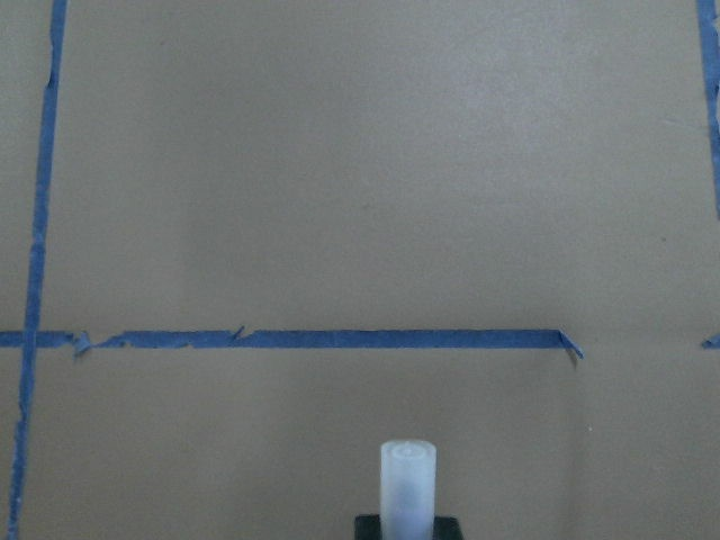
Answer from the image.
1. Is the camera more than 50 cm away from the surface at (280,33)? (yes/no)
No.
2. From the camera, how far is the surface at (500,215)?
About 29.2 cm.
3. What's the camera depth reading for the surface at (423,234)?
About 29.5 cm.
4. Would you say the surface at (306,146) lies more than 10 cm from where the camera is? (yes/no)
Yes.
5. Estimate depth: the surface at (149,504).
About 29.0 cm.
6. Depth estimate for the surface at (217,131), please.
About 32.0 cm.
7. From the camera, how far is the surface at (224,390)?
About 29.5 cm.
